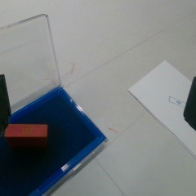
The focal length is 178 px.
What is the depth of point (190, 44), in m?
0.338
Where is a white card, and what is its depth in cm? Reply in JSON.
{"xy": [173, 110], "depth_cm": 24.9}
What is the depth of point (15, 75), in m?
0.228
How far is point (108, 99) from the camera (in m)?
0.237
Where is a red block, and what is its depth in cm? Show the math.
Position in the image: (25, 135)
Edge pixels: (5, 137), (47, 137)
Size in the image = 47 - 5 = 42 px
Real size ≈ 3.2 cm
Depth = focal length × real size / size in the image = 178 × 3.2 / 42 = 13.6 cm
